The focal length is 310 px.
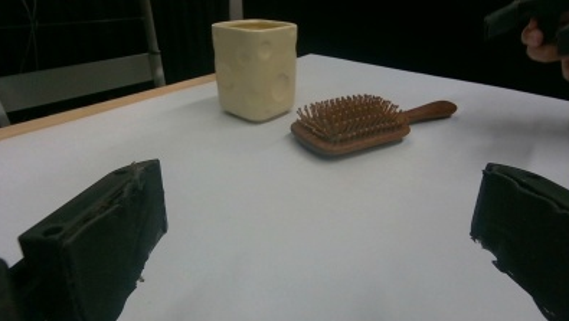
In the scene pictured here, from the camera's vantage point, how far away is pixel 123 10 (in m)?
1.76

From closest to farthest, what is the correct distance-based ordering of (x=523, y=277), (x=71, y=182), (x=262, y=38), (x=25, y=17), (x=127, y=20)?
(x=523, y=277) < (x=71, y=182) < (x=262, y=38) < (x=25, y=17) < (x=127, y=20)

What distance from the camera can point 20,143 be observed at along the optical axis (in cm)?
34.1

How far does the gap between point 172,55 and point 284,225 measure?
2158mm

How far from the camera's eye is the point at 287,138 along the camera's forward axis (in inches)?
14.15

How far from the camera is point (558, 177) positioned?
11.78 inches

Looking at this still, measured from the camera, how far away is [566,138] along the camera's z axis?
37.2 cm

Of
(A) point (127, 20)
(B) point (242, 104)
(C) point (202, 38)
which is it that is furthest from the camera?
(C) point (202, 38)

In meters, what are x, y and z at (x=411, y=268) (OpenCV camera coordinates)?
(0.083, 0.070, 0.201)

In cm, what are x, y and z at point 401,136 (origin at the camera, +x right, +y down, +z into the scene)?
(13.0, -2.7, 34.7)

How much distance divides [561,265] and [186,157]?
30.2 centimetres

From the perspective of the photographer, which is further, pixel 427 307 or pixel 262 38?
pixel 262 38

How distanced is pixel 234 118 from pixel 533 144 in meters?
0.36

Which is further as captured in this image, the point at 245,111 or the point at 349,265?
the point at 245,111

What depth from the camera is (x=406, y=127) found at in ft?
1.17

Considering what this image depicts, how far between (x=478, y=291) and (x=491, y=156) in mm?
198

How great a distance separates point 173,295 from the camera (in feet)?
0.60

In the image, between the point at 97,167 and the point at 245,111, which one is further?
the point at 245,111

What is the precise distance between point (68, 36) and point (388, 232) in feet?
6.54

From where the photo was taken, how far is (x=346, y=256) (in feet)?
0.69

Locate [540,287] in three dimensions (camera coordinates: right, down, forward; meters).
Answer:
(0.058, 0.029, 0.069)

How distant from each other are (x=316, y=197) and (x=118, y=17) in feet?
6.44

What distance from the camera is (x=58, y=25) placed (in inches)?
63.07
